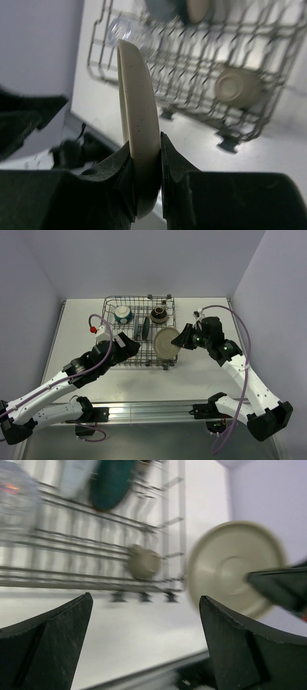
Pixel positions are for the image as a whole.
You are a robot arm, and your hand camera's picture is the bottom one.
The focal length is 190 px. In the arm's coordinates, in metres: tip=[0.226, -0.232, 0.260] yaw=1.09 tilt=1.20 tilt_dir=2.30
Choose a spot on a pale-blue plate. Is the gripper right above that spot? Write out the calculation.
Pale-blue plate: at (76, 474)
Going straight down, the gripper lands at: (54, 603)
Error right in the picture ≈ -0.008 m (measured in the arm's xy plane; from this camera angle, the point appears right of the landing spot)
Error up in the picture ≈ 0.204 m
Picture right, in the arm's axes = (cos(yaw), sin(yaw)) = (cos(1.09), sin(1.09)) = (0.462, 0.887)
Picture up, in the arm's axes = (-sin(yaw), cos(yaw)) = (-0.887, 0.462)
Move = error right * picture right + error up * picture up = -0.008 * (0.462, 0.887) + 0.204 * (-0.887, 0.462) = (-0.185, 0.087) m
New position = tip + move = (0.226, -0.232) + (-0.185, 0.087) = (0.041, -0.145) m
Length of the move = sqrt((-0.185)^2 + 0.087^2) = 0.204 m
Lined up (within 0.02 m)? 0.204 >= 0.02, so no
